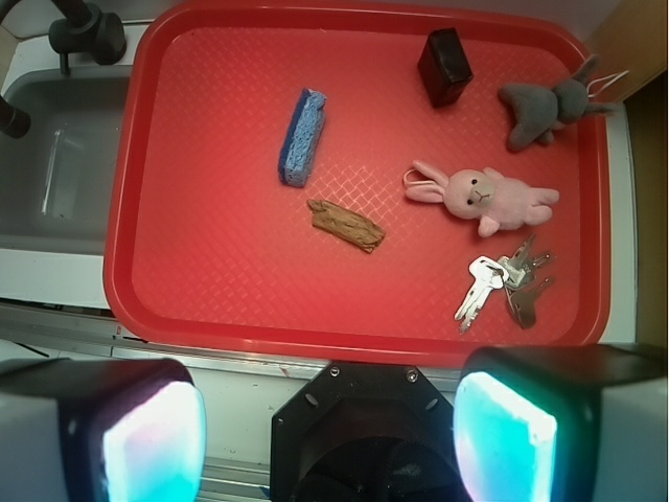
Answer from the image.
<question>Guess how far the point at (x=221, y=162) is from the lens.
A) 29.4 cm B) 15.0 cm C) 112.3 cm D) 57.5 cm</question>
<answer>A)</answer>
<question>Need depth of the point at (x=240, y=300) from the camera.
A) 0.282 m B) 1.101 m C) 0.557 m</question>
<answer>A)</answer>
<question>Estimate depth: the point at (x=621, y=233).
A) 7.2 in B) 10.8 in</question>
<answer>B)</answer>
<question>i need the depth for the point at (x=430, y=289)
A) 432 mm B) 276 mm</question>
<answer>B)</answer>
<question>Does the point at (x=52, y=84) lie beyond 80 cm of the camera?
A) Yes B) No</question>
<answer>B)</answer>
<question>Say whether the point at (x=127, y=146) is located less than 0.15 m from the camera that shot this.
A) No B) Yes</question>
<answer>A)</answer>
